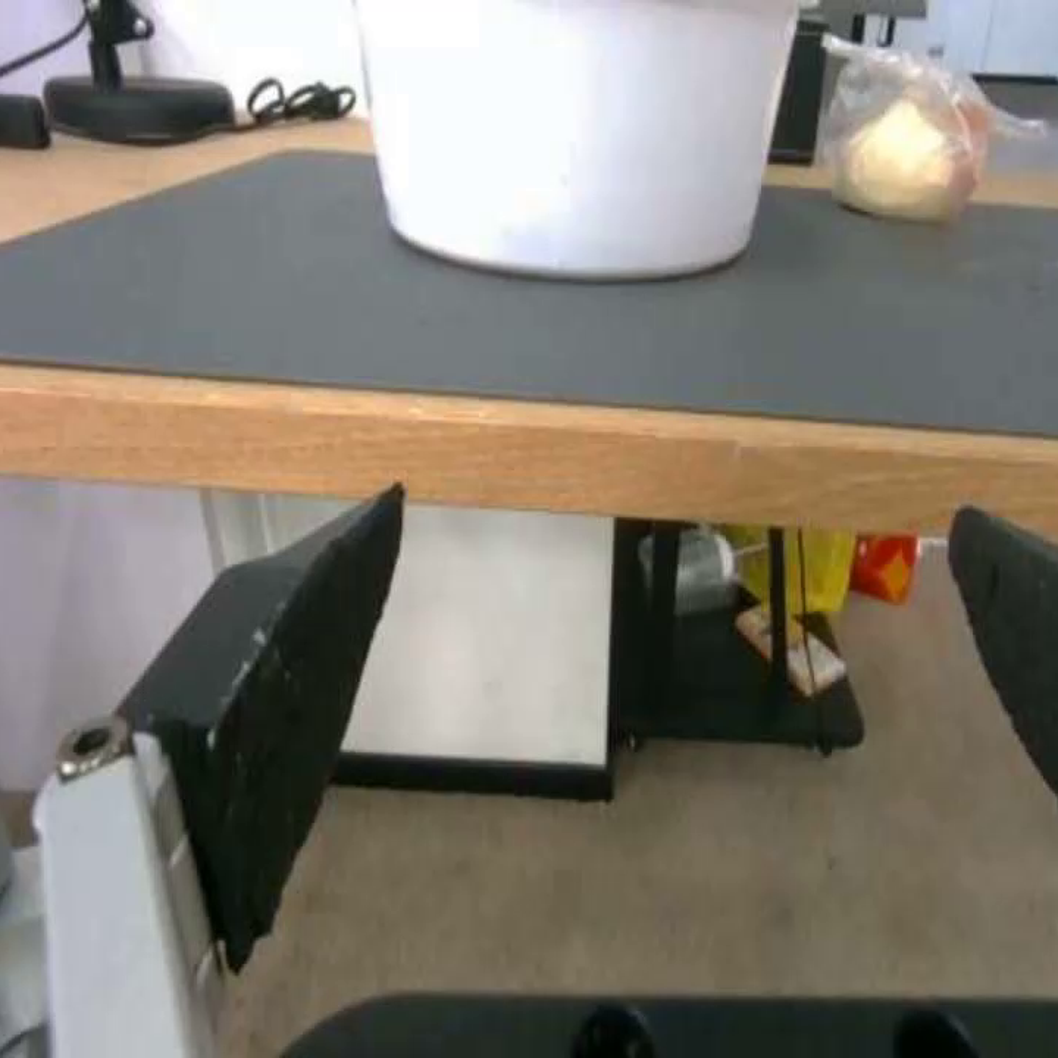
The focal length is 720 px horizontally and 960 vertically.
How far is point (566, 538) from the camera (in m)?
1.033
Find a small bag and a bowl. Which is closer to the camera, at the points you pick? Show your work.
Small bag: at (902, 153), depth ≈ 46.4 cm
Bowl: at (572, 134), depth ≈ 28.6 cm
Comparison: 28.6 < 46.4
Closer: bowl
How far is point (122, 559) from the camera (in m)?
0.985
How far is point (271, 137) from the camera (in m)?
0.631
